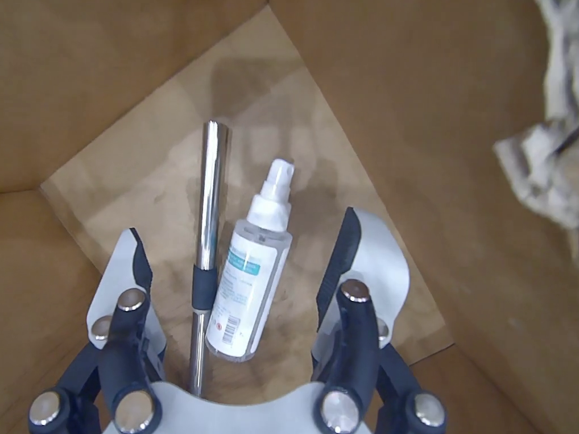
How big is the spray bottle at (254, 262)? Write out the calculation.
Actual size ≈ 13.7 cm
Edge pixels: (225, 359), (285, 161)
Apparent size = sqrt((285 - 225)^2 + (359 - 161)^2) = 207 px
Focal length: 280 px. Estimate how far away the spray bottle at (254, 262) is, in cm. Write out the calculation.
Distance = focal length * actual size / apparent size = 280 * 13.7 / 207 = 18.5 cm
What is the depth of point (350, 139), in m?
0.185
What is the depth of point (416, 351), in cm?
22.4
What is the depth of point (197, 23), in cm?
14.9
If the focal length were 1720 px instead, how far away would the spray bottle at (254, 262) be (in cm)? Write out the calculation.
Distance = focal length * actual size / apparent size = 1720 * 13.7 / 207 = 113.8 cm
